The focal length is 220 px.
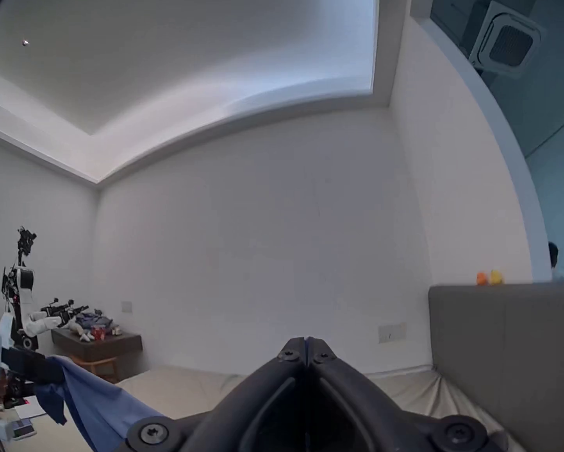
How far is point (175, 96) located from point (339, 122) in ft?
5.005

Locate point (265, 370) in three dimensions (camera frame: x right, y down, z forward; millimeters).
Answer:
(-8, 56, 74)

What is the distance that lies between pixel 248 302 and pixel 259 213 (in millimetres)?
608

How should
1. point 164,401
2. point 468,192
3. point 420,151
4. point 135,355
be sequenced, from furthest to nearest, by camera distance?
point 135,355, point 420,151, point 164,401, point 468,192

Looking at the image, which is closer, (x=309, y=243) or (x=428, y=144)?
(x=428, y=144)

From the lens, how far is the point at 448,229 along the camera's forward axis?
35.54 inches

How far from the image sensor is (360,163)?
144.9cm

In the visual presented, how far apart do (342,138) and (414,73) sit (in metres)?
0.717

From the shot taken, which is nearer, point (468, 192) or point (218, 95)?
point (468, 192)

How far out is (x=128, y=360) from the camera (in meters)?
1.502

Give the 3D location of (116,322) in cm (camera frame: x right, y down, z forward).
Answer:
(-171.2, 90.3, 171.2)

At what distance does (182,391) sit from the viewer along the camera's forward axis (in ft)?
3.295

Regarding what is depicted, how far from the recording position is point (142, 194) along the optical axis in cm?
198.6

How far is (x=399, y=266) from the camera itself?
120.7cm

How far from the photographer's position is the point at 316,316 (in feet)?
4.143

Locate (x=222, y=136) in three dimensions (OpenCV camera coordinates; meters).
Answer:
(-0.541, -0.795, 1.852)

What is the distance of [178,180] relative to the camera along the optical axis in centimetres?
187.4

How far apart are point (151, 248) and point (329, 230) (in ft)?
4.957

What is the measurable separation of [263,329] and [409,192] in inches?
51.81

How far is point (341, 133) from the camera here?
1.552 meters

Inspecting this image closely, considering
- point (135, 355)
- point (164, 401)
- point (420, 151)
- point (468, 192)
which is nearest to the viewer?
point (468, 192)

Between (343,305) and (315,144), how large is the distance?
1.154 meters

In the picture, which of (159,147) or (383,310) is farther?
(159,147)
